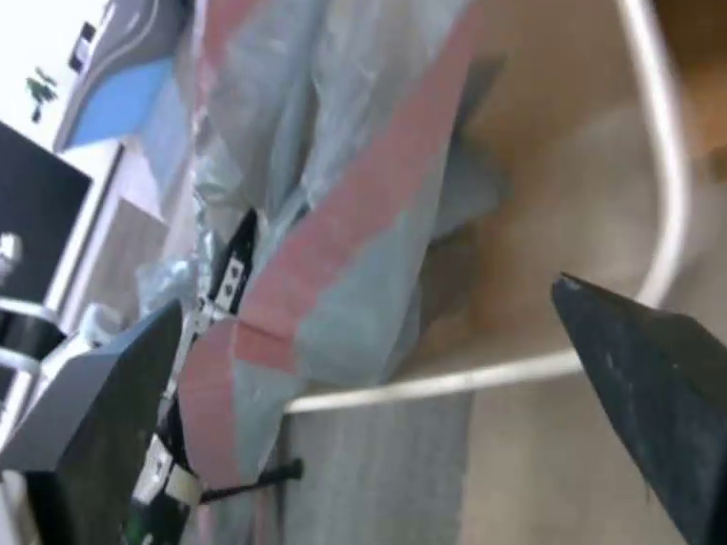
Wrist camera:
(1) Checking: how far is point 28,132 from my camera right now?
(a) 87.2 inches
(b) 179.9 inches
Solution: b
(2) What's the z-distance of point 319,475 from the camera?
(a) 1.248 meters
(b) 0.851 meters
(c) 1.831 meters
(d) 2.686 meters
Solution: b
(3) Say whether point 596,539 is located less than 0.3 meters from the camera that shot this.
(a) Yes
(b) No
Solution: b
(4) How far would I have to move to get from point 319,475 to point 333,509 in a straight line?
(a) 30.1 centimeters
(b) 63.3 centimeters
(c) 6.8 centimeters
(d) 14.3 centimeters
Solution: c
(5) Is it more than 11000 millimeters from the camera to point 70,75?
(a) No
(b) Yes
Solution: a
